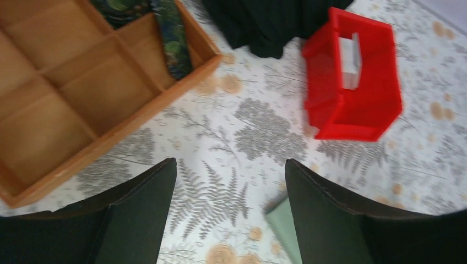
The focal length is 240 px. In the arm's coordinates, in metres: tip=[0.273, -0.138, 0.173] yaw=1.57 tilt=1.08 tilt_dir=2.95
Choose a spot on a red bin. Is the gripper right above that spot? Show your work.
Red bin: pixel (352, 115)
Spot straight below the gripper: (190, 170)
Gap right in the picture ≈ 0.274 m
Gap up in the picture ≈ 0.096 m
Picture right, in the arm's axes = (cos(yaw), sin(yaw)) = (cos(1.57), sin(1.57)) = (0.001, 1.000)
Picture up, in the arm's axes = (-sin(yaw), cos(yaw)) = (-1.000, 0.001)
Move = gap right × picture right + gap up × picture up = 0.274 × (0.001, 1.000) + 0.096 × (-1.000, 0.001) = (-0.096, 0.274) m
Target = tip + move = (0.273, -0.138) + (-0.096, 0.274) = (0.177, 0.136) m
Distance to move = √((-0.096)² + 0.274²) = 0.290 m
Lined up (within 0.02 m)? 0.290 ≥ 0.02, so no
